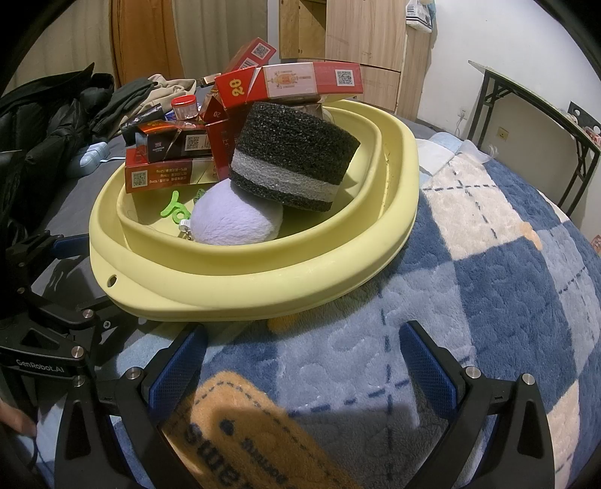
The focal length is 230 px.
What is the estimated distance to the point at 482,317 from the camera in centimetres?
9.7

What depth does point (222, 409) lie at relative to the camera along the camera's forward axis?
0.084m

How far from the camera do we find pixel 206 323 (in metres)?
0.109

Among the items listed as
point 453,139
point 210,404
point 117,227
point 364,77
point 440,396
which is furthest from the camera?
point 364,77

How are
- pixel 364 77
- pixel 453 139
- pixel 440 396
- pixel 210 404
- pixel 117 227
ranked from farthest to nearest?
pixel 364 77, pixel 453 139, pixel 117 227, pixel 210 404, pixel 440 396

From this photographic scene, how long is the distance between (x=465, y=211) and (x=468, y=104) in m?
1.933

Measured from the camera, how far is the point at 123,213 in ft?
0.437

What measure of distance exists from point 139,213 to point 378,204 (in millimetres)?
182

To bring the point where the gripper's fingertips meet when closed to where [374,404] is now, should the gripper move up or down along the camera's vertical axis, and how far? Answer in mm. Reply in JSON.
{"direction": "down", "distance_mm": 26}

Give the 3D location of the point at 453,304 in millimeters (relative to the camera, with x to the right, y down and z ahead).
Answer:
(84, 24, 105)

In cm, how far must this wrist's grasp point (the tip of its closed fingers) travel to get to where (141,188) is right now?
15.3

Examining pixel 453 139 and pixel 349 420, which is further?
pixel 453 139

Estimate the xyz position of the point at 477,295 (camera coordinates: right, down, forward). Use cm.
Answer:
(10.3, 2.0, 10.5)

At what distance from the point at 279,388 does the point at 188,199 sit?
158mm

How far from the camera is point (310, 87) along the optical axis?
10.8cm

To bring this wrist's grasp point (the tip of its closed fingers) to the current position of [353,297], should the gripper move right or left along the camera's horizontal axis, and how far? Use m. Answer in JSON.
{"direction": "right", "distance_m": 0.025}

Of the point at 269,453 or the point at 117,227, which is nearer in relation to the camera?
the point at 269,453

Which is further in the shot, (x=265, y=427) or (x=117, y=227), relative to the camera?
(x=117, y=227)

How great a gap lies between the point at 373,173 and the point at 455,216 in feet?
0.244

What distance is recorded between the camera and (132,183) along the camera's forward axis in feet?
0.430

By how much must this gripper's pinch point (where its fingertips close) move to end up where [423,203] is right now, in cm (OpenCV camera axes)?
(9.0, -7.9, 2.1)

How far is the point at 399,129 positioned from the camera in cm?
15.0

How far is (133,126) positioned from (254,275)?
36.4 cm

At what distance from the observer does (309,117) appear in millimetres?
93

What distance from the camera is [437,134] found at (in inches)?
8.78

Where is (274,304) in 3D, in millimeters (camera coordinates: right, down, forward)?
(-9, 16, 82)

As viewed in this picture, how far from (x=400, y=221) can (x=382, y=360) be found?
0.064 m
